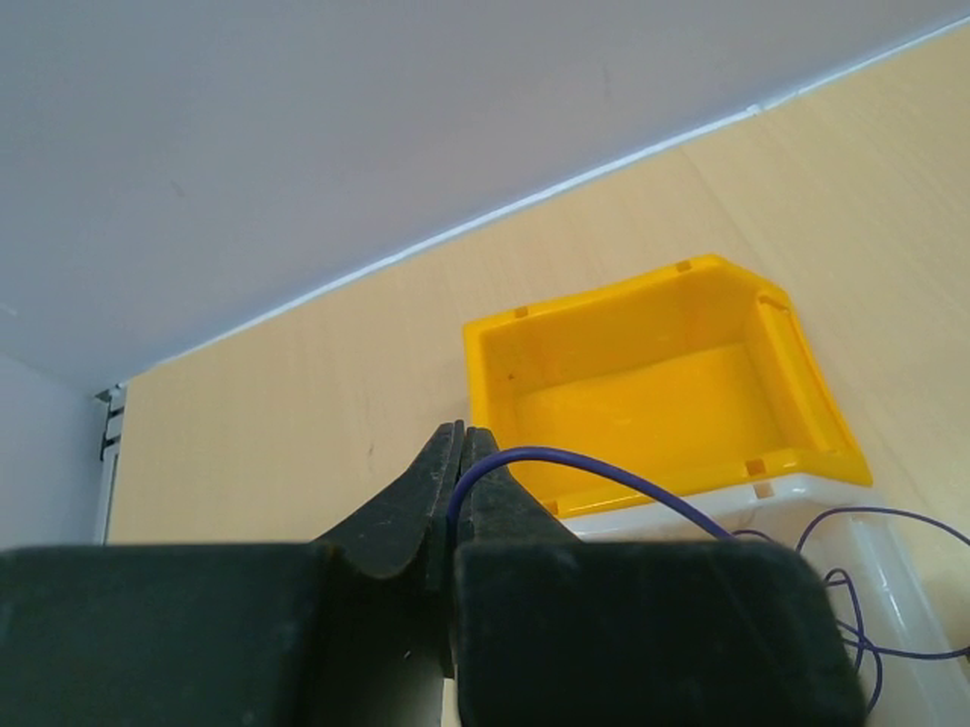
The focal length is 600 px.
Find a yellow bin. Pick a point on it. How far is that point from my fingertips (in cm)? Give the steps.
Where the fingertips would meet: pixel (465, 436), depth ≈ 14.9 cm
Yellow bin: pixel (678, 374), depth ≈ 35.4 cm
Ahead = object depth − fingertip depth = 35.4 − 14.9 = 20.5 cm
Right of the fingertips ≈ 11.9 cm
Down from the fingertips ≈ -1.5 cm
Total distance = √(ahead² + right² + down²) = √(20.5² + 11.9² + (-1.5)²) = 23.8 cm
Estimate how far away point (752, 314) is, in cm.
32.4
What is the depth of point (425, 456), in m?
0.119
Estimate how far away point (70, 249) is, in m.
0.421
